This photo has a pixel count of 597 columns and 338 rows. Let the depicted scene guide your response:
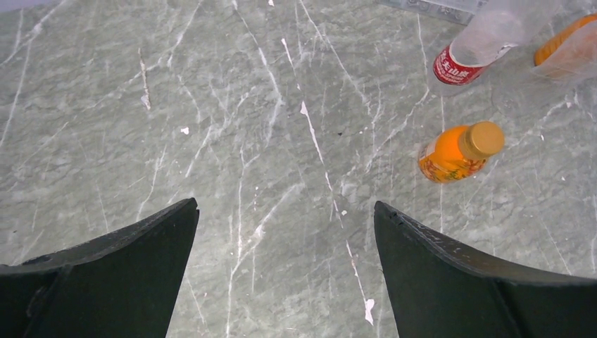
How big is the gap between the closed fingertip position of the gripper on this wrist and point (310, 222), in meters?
0.28

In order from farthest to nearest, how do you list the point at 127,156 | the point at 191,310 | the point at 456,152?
the point at 127,156, the point at 191,310, the point at 456,152

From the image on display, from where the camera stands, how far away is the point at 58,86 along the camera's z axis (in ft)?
1.50

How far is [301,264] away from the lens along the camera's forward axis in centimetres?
41.4

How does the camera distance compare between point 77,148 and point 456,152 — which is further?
point 77,148

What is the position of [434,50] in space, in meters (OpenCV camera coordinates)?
(0.220, -0.195, 0.487)

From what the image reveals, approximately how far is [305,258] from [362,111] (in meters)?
0.23

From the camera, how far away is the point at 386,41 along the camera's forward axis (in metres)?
0.49

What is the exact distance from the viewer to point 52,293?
61 millimetres

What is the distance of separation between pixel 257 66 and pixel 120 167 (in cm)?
25.1

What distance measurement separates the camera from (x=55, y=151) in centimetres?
43.6

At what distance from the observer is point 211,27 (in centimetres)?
48.3

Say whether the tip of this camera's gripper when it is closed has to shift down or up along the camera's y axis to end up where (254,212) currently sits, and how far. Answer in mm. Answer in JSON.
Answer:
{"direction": "down", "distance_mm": 40}

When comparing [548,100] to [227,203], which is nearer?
[227,203]

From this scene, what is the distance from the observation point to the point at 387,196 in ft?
1.43

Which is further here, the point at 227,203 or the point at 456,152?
the point at 227,203

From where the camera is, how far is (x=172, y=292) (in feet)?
0.40

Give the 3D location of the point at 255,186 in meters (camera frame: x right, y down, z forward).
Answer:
(-0.060, 0.022, 0.434)

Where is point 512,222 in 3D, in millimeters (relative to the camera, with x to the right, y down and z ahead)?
(310, 75, 434)

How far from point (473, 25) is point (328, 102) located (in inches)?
8.06

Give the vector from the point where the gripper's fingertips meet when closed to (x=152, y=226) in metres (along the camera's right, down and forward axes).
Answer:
(-0.044, 0.002, -0.045)

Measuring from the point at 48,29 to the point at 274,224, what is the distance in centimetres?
47.1

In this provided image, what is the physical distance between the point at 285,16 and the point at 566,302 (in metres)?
0.52

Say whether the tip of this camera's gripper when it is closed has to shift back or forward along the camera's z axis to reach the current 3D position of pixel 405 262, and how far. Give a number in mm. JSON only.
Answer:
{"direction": "back", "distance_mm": 42}

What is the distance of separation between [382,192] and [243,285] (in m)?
0.23

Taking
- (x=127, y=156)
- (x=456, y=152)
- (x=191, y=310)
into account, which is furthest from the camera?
(x=127, y=156)

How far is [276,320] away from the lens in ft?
1.31
